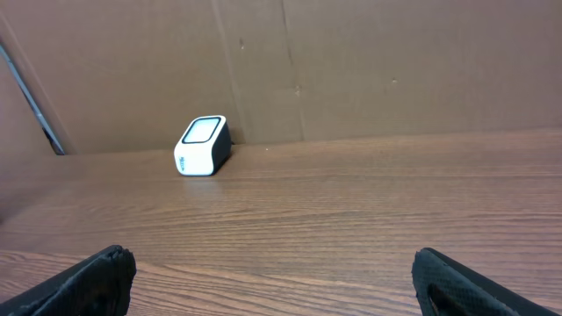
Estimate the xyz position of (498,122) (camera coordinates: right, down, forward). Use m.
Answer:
(0.413, -0.065, 0.530)

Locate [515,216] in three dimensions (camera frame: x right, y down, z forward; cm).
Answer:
(28.2, 7.1, 33.5)

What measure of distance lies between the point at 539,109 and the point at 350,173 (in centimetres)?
36.0

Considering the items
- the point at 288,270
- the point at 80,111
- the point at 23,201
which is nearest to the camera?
the point at 288,270

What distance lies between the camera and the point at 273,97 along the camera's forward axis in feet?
2.07

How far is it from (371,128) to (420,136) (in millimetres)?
94

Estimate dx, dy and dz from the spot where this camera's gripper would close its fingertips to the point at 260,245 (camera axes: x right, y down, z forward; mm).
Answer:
(-23, 80, 275)

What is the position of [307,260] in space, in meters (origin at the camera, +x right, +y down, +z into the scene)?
(0.035, 0.122, 0.335)

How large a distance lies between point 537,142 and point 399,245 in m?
0.35

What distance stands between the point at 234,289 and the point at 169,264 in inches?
4.26

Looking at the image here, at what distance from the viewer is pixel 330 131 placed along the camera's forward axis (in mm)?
629

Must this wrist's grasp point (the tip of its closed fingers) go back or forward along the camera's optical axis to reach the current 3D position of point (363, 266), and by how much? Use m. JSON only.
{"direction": "forward", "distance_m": 0.216}

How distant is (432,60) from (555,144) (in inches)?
9.29

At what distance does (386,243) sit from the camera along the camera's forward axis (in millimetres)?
335

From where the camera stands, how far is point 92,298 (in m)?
0.07

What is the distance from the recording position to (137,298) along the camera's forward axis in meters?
0.33

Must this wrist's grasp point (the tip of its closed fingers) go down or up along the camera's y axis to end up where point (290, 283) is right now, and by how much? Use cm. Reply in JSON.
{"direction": "down", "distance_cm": 10.3}

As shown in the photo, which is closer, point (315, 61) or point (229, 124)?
point (315, 61)

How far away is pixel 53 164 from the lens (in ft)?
2.77

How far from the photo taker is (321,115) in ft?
2.03

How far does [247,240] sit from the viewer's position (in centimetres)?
38.4

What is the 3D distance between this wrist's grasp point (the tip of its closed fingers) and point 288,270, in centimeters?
24.9

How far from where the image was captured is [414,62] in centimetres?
52.3

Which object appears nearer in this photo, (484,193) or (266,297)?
(266,297)

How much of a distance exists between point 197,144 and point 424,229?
428 millimetres

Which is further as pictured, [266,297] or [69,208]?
[69,208]

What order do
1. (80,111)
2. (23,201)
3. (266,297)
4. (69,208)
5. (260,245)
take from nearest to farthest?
(266,297), (260,245), (69,208), (23,201), (80,111)
